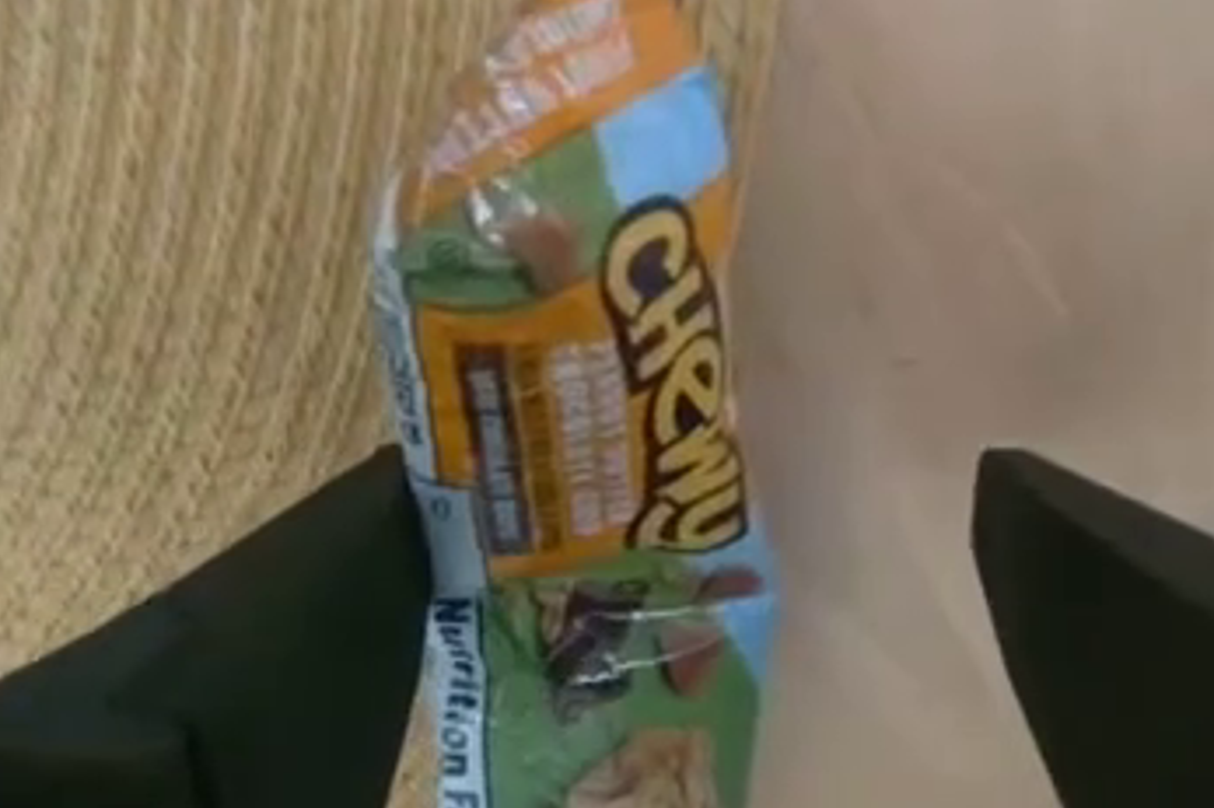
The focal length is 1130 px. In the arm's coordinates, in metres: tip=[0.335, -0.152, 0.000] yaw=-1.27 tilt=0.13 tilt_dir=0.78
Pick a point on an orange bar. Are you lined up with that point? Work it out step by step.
Orange bar: pixel (596, 466)
Spot straight below the gripper: (705, 526)
Offset right in the picture ~ -0.010 m
Offset up in the picture ~ 0.012 m
Picture right, in the arm's axes = (cos(yaw), sin(yaw)) = (cos(-1.27), sin(-1.27)) = (0.296, -0.955)
Picture up, in the arm's axes = (-sin(yaw), cos(yaw)) = (0.955, 0.296)
Move = offset right * picture right + offset up * picture up = -0.010 * (0.296, -0.955) + 0.012 * (0.955, 0.296) = (0.009, 0.013) m
Goal = tip + move = (0.335, -0.152) + (0.009, 0.013) = (0.344, -0.139) m
Length of the move = sqrt(0.009**2 + 0.013**2) = 0.016 m
Lined up (within 0.02 m)? 0.016 < 0.02, so yes
